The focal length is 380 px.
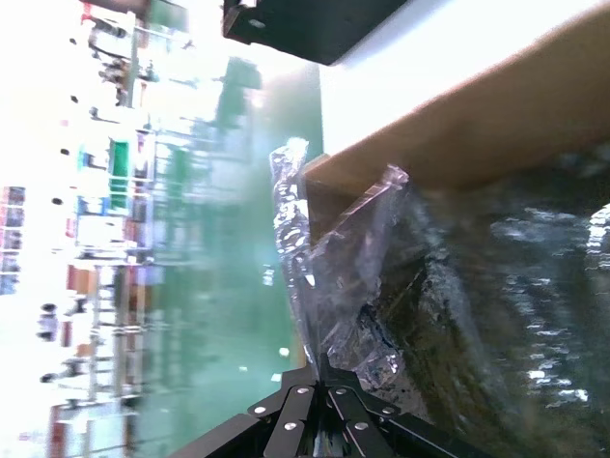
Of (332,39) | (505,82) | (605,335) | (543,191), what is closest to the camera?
(505,82)

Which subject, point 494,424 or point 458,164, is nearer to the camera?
point 458,164

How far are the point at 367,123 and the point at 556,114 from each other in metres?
0.286

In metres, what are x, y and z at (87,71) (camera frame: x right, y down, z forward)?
(-2.622, -1.901, 4.485)

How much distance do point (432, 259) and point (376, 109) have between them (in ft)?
0.674

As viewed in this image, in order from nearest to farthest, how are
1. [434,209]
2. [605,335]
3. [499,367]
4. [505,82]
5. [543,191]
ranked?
1. [505,82]
2. [605,335]
3. [543,191]
4. [499,367]
5. [434,209]

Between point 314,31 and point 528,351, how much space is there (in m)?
0.406

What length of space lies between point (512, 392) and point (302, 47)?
17.42 inches

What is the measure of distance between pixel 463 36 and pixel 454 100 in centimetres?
22.6

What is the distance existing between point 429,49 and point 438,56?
0.018m

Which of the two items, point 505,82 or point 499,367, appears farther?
point 499,367

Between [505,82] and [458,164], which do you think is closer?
[505,82]

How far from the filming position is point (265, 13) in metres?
0.420

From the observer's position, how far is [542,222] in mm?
255

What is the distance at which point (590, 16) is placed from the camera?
125 mm

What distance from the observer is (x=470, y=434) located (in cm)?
30.1

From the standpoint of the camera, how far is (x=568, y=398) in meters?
0.241

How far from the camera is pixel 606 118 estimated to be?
19.7 cm

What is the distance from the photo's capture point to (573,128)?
0.682 ft

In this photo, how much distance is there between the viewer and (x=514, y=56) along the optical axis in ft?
0.476

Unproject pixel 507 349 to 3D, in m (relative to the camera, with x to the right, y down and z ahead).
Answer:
(0.148, 0.088, 0.277)

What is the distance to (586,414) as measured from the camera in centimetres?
23.2

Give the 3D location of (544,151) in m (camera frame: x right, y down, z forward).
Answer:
(0.152, -0.049, 0.238)
